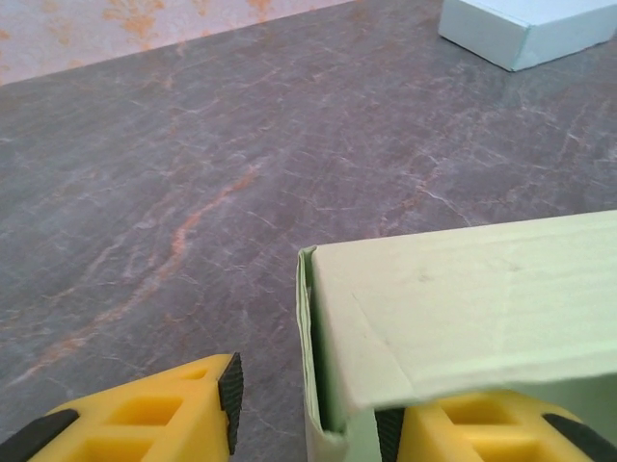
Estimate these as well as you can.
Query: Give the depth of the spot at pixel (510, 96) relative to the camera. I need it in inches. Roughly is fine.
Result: About 13 inches.
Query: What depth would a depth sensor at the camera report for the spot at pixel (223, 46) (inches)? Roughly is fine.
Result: About 16 inches.
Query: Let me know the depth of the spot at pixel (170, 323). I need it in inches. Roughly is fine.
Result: About 7 inches.
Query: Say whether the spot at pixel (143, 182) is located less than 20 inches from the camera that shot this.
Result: Yes.
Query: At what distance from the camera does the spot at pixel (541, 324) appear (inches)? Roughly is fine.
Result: About 3 inches.
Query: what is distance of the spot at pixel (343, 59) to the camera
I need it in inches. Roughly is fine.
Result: About 15 inches.
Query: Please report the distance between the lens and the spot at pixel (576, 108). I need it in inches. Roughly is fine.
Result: About 12 inches.
